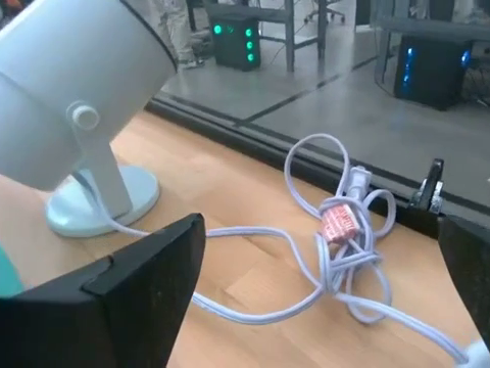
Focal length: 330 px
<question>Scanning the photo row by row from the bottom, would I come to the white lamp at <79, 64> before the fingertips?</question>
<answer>No.</answer>
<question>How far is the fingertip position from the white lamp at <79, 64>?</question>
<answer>23.5 centimetres.</answer>
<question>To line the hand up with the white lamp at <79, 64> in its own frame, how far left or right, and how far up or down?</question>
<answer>Left 16.5 centimetres; up 5.3 centimetres.</answer>
